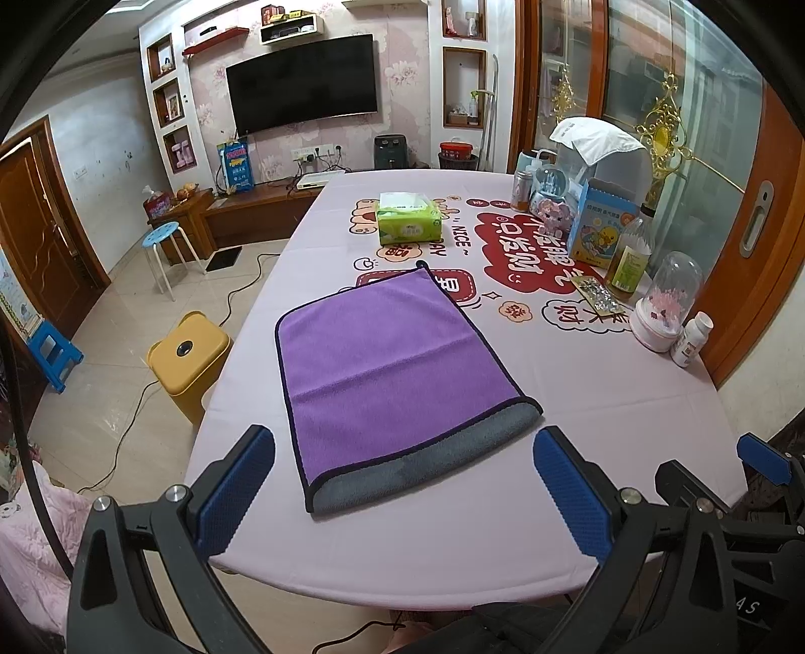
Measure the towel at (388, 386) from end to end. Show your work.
Actual size ≈ 29.9 cm
Edge pixels: (289, 422), (493, 349)
Size in the image = √((493 - 289)² + (422 - 349)²) = 217 px
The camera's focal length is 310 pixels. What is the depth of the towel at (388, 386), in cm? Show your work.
Depth = focal length · actual size / size in the image = 310 · 29.9 / 217 = 42.7 cm
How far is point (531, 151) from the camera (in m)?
0.769
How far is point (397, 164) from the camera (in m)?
1.847
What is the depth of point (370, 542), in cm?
27.6
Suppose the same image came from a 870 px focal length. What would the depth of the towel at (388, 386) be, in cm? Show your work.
Depth = focal length · actual size / size in the image = 870 · 29.9 / 217 = 119.9 cm
